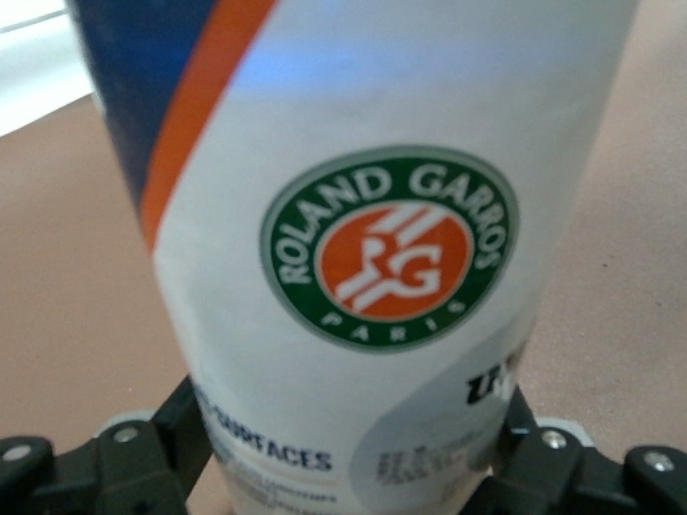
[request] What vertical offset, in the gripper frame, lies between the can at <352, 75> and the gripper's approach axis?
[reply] 8.5 centimetres up
